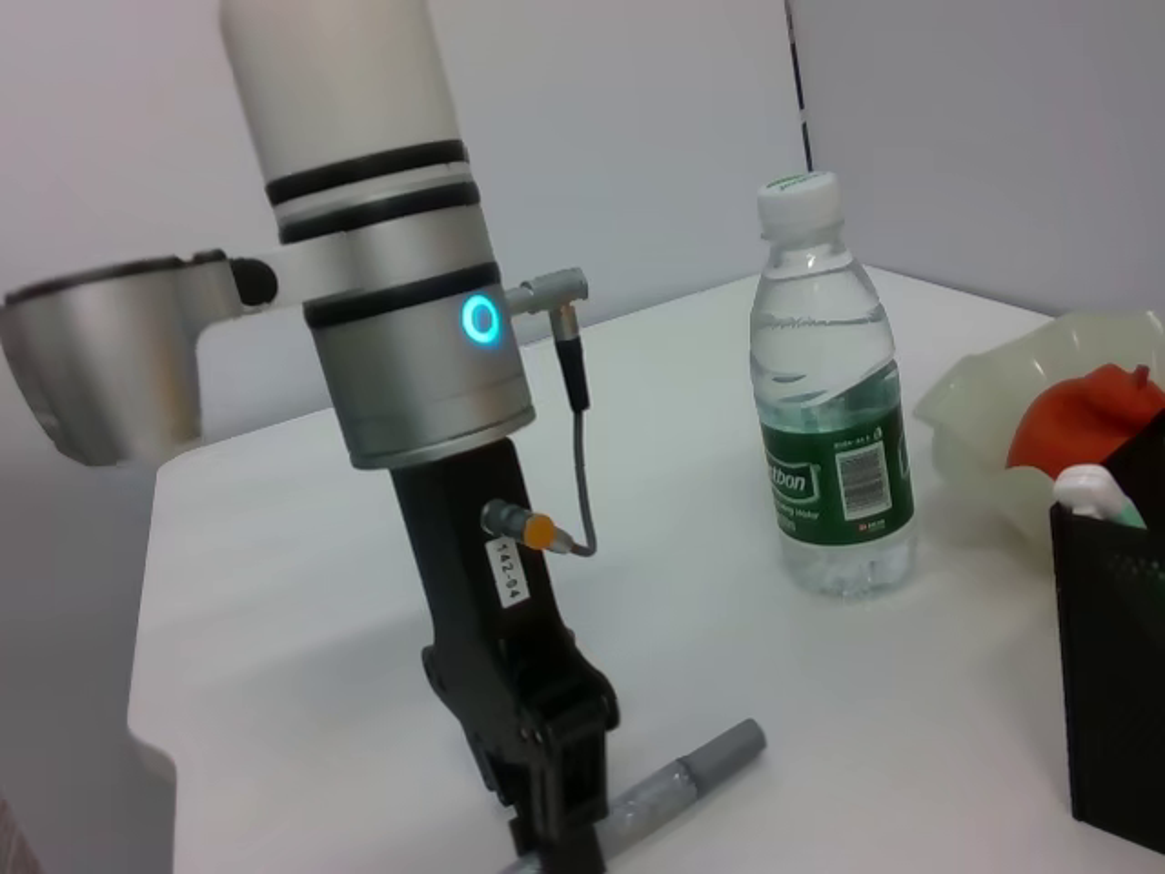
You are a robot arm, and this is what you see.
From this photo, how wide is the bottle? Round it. Approx. 6 cm.
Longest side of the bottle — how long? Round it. Approx. 18 cm.
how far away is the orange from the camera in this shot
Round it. Approx. 48 cm.
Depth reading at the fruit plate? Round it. Approx. 53 cm.
